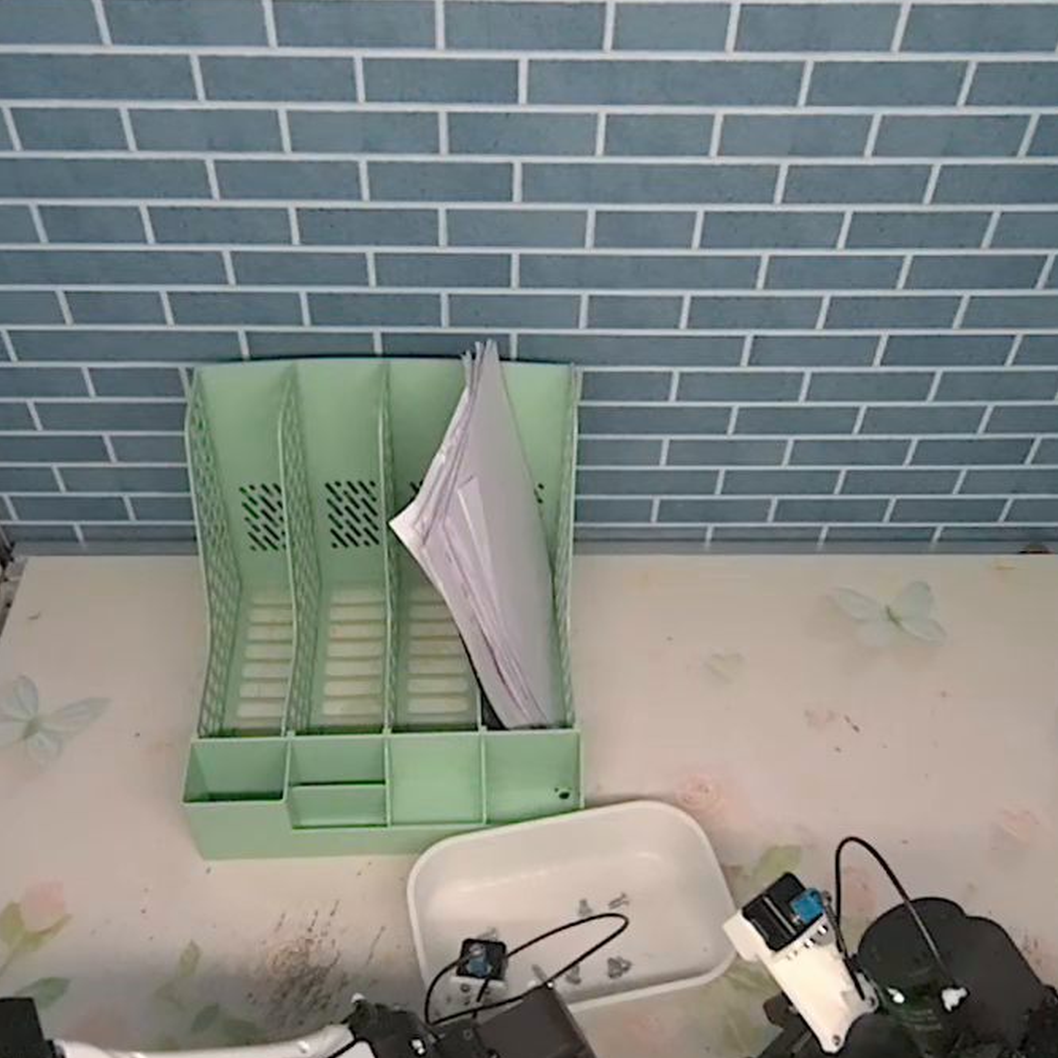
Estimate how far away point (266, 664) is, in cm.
113.1
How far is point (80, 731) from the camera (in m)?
1.085
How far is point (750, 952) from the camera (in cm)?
67.2
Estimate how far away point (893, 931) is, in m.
0.591
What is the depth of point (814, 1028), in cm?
64.8
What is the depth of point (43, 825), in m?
1.013
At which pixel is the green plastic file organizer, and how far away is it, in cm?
(335, 701), 110.4 cm
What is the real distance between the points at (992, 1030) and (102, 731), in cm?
81.1
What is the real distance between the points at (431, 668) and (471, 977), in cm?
39.9
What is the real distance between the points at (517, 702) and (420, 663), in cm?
15.1
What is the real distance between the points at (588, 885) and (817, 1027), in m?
0.351
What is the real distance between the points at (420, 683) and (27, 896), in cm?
38.9
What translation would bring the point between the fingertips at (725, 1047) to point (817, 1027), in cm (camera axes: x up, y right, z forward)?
4.2, 3.4, -9.2
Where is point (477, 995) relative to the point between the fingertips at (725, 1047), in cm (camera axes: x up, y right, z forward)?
2.2, -15.8, 3.8
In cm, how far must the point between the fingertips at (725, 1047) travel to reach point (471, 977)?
17.3
